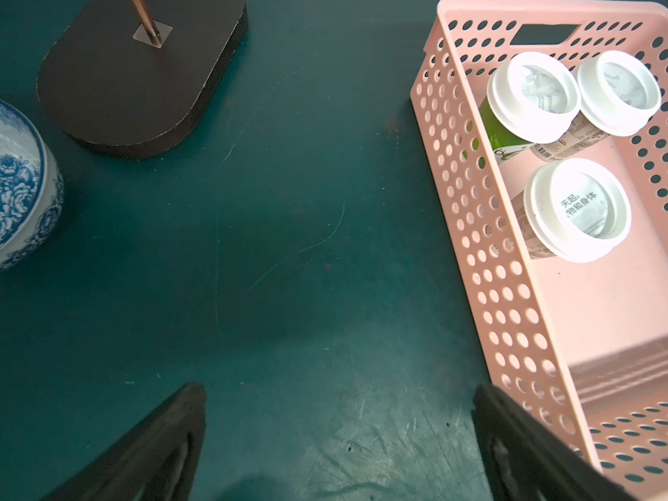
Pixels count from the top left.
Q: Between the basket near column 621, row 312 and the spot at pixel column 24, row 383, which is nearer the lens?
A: The spot at pixel column 24, row 383.
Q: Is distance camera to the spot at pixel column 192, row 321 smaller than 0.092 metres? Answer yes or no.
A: No.
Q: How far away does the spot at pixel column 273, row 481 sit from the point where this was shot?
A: 0.193 metres.
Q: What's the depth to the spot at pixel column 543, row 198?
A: 0.190 metres.
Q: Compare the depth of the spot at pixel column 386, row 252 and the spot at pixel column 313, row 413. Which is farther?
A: The spot at pixel column 386, row 252.
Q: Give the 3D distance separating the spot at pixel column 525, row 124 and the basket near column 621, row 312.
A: 0.198 metres.
